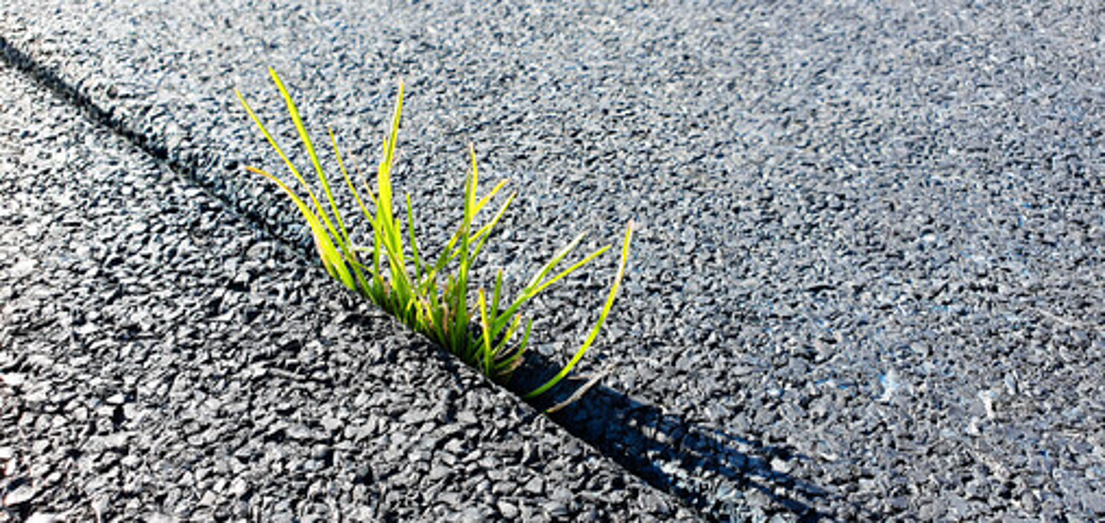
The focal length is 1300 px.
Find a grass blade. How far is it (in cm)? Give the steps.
Pixel: (598, 323)
Opposite edges: (532, 397), (630, 223)
Size in the image = √((630 - 532)² + (397 - 223)²) = 200 px
Real size ≈ 6.9 cm
Depth = focal length · real size / size in the image = 1300 · 6.9 / 200 = 44.9 cm
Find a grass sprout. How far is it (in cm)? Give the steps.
Pixel: (415, 275)
Opposite edges: (236, 92), (580, 358)
Size in the image = √((580 - 236)² + (358 - 92)²) = 435 px
Real size ≈ 16.9 cm
Depth = focal length · real size / size in the image = 1300 · 16.9 / 435 = 50.5 cm
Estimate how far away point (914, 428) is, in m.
0.48
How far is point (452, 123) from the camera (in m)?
0.64
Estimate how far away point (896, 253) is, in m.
0.56
